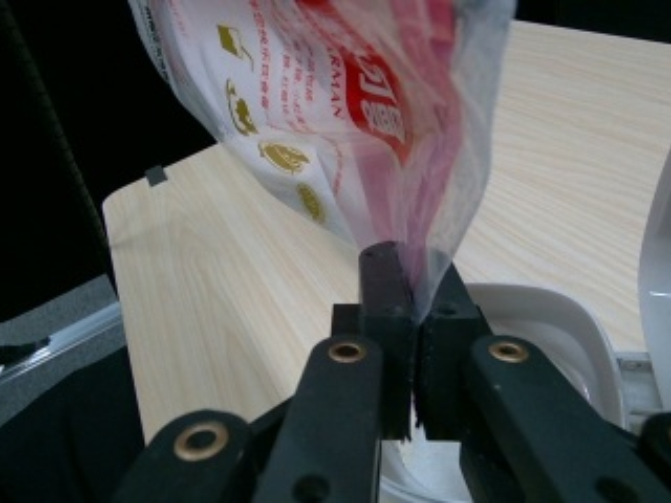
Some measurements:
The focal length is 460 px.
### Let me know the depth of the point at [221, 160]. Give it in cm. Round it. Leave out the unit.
53

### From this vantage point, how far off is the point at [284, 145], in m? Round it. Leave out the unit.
0.16

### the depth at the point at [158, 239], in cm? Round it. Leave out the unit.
44

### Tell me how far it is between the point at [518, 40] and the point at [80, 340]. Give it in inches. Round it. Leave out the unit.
51

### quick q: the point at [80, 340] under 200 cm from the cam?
Yes

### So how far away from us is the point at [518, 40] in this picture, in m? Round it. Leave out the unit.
0.57

